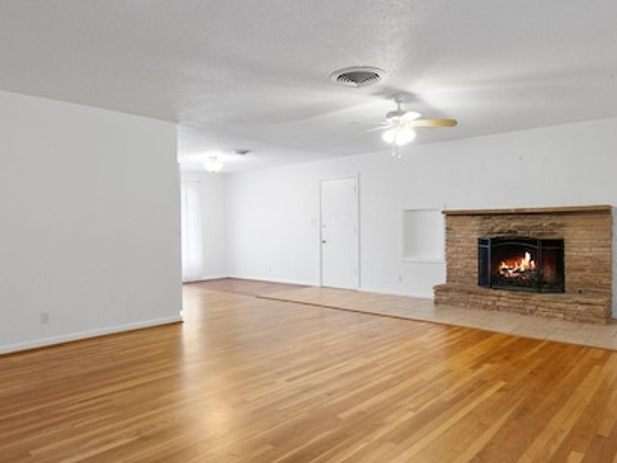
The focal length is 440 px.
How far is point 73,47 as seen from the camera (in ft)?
10.6

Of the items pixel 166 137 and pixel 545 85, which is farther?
pixel 166 137

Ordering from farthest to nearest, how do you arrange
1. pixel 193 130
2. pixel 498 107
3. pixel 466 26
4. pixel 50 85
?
pixel 193 130 → pixel 498 107 → pixel 50 85 → pixel 466 26

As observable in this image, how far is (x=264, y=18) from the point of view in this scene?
9.10 feet

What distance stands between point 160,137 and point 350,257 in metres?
4.27

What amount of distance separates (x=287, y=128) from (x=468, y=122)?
7.73 ft

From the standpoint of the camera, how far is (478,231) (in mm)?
6640

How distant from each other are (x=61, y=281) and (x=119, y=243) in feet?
2.46

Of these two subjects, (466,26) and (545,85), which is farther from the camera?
(545,85)

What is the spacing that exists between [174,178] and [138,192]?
515mm

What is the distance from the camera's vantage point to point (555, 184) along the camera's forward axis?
6.01m

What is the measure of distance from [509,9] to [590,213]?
13.1ft

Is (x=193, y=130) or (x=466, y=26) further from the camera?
(x=193, y=130)

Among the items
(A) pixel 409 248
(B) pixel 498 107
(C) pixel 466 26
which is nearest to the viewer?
(C) pixel 466 26

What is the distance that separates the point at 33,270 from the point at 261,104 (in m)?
2.91

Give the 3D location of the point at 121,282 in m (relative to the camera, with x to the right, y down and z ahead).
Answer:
(-2.20, 0.61, 5.21)

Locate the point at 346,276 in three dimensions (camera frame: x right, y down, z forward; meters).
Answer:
(0.73, 0.88, 8.55)

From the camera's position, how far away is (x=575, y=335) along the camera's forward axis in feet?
15.5

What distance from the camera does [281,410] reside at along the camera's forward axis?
294 centimetres

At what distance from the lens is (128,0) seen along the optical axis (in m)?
2.56

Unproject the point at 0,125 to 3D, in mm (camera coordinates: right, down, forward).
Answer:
(-3002, -1030, 4314)

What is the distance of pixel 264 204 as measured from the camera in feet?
33.0

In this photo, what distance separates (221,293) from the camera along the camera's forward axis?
329 inches
